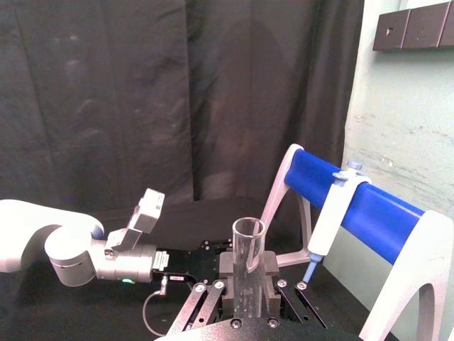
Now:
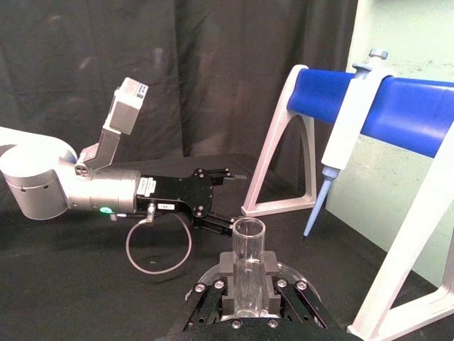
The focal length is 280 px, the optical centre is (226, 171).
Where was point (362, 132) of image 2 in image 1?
[342, 225]
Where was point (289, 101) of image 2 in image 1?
[286, 176]
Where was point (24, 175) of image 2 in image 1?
[65, 258]
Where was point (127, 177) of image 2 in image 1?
[145, 255]
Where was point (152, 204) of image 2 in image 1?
[165, 277]
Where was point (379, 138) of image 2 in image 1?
[354, 235]
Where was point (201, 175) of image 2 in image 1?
[207, 247]
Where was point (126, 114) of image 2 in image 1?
[148, 221]
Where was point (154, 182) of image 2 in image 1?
[168, 255]
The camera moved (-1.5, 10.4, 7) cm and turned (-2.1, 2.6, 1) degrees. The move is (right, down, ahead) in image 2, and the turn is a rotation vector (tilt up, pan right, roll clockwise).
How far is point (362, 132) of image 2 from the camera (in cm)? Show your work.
Match in image 1: (342, 225)
Lens distortion: small
Corrected for the turn = (342, 225) rotated by (2.1, -2.6, -1) degrees = (328, 212)
Shift in y = 212 - 132 = 80 px
Pixels from centre = 212 - 171 = 41 px
Depth = (focal length · move down - pixels from centre · move ahead) / shift = (280 · 10.4 - 41 · 7) / 80 = (2912 - 287) / 80 = 2625 / 80 = 32.8 cm
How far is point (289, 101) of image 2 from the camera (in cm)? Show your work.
Match in image 1: (286, 176)
Lens distortion: small
Corrected for the turn = (286, 176) rotated by (2.1, -2.6, -1) degrees = (273, 165)
Shift in y = 165 - 101 = 64 px
Pixels from centre = 165 - 171 = -6 px
Depth = (focal length · move down - pixels from centre · move ahead) / shift = (280 · 10.4 - (-6) · 7) / 64 = (2912 - (-42)) / 64 = 2954 / 64 = 46.2 cm
